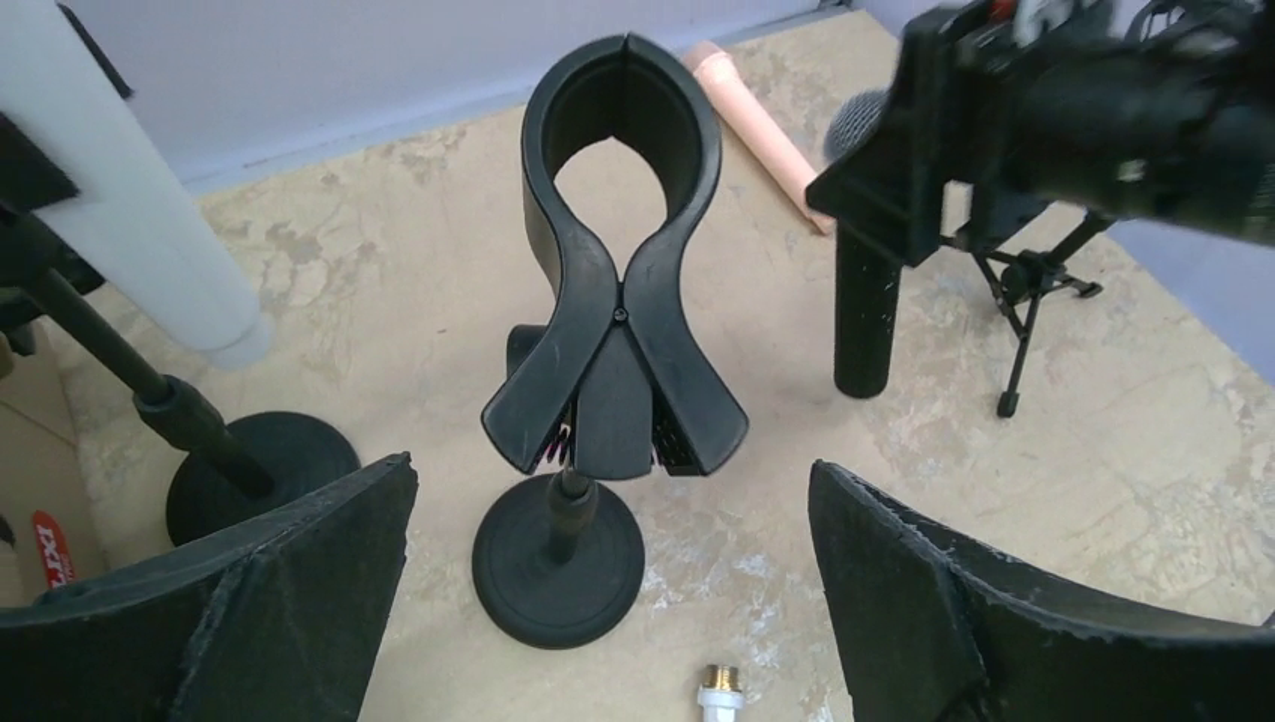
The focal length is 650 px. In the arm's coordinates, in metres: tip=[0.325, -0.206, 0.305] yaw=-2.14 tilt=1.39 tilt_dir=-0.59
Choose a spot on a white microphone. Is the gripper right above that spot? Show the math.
White microphone: pixel (130, 224)
Going straight down, the gripper lands at: (612, 472)
Error right in the picture ≈ -0.132 m
Error up in the picture ≈ 0.066 m
Picture right, in the arm's axes = (cos(yaw), sin(yaw)) = (cos(-2.14), sin(-2.14)) = (-0.539, -0.842)
Picture up, in the arm's axes = (-sin(yaw), cos(yaw)) = (0.842, -0.539)
Move = error right × picture right + error up × picture up = -0.132 × (-0.539, -0.842) + 0.066 × (0.842, -0.539) = (0.127, 0.076) m
Goal = tip + move = (0.325, -0.206) + (0.127, 0.076) = (0.452, -0.130) m
Distance to move = √(0.127² + 0.076²) = 0.148 m
Lined up (within 0.02 m)? 0.148 ≥ 0.02, so no
